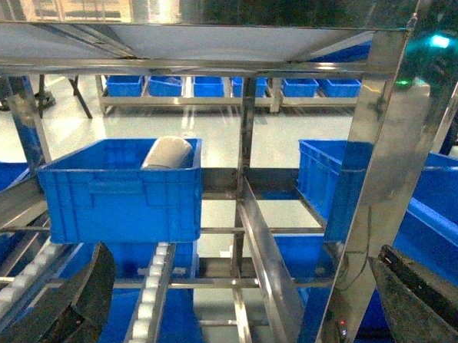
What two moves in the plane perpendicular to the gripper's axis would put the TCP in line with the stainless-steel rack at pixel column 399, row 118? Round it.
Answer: 10 centimeters to the right; 1 centimeter up.
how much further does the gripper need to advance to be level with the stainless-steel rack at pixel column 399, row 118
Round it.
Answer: Around 10 centimeters.
